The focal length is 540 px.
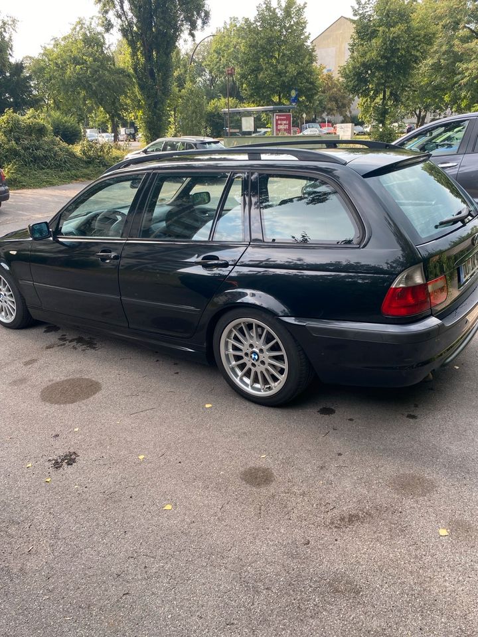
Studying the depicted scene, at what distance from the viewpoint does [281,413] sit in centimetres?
367

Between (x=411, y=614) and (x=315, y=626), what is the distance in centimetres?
37

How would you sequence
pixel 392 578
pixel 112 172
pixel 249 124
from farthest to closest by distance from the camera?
pixel 249 124
pixel 112 172
pixel 392 578

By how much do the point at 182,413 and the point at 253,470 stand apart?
2.83ft

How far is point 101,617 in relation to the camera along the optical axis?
2.15 meters

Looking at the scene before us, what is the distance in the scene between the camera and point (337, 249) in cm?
324

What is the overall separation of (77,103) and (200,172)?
36.9 m

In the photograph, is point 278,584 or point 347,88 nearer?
point 278,584

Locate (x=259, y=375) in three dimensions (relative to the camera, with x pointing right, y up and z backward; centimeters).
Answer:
(14, -39, -372)

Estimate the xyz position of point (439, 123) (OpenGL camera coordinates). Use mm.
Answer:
(2936, 2849, -7902)

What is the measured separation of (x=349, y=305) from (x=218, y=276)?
96cm

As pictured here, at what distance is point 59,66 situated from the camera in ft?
119

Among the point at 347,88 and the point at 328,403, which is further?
the point at 347,88

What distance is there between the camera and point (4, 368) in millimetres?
4660

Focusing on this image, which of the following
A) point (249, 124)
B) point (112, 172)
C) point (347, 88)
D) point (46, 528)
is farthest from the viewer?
point (347, 88)

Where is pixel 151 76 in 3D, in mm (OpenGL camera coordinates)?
(-4838, 13410, -29953)

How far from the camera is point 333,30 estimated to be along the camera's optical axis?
7281 centimetres

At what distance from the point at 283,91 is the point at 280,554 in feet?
135

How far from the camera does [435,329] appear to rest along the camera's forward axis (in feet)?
10.4

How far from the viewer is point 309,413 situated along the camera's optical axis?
3645 mm

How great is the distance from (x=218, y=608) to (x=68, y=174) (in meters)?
22.4

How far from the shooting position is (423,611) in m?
2.07
